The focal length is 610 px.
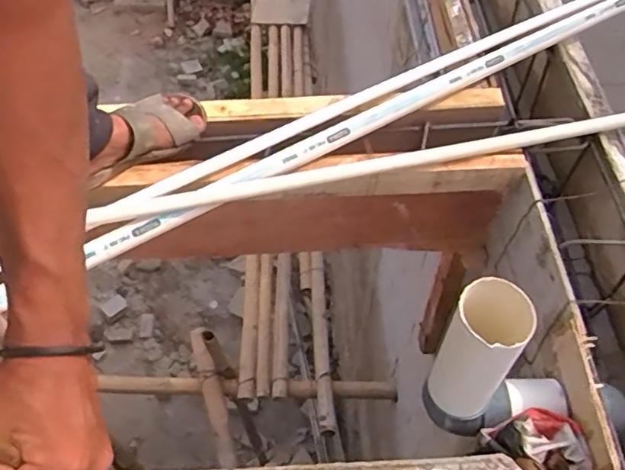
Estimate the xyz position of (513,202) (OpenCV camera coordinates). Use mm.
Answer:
(320, -52, 969)

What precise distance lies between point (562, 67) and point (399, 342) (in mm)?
1366

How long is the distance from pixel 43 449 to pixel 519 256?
2.622 feet

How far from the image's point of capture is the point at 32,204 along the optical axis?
0.328m

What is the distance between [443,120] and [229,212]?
391mm

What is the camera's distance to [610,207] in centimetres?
93.9

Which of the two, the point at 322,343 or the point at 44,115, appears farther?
the point at 322,343

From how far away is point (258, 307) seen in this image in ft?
8.473

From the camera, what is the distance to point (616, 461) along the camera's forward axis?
2.261 ft

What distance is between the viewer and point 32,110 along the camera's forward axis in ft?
1.019

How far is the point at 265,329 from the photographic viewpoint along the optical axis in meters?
2.511

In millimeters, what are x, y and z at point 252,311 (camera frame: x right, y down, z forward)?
(-257, 330, 2615)

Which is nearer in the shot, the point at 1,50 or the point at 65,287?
the point at 1,50

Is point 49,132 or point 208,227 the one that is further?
point 208,227

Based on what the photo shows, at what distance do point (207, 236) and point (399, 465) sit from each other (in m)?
0.502

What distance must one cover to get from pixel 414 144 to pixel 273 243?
0.299 m

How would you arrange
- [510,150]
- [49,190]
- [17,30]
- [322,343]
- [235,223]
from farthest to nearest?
[322,343], [235,223], [510,150], [49,190], [17,30]

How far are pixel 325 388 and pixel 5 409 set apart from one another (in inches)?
83.32

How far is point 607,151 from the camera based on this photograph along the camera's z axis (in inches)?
38.56

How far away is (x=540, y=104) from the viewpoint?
3.861 feet

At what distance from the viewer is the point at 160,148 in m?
0.945

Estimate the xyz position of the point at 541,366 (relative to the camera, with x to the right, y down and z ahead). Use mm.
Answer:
(328, 188, 870)

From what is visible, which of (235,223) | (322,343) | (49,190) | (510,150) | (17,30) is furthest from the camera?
(322,343)
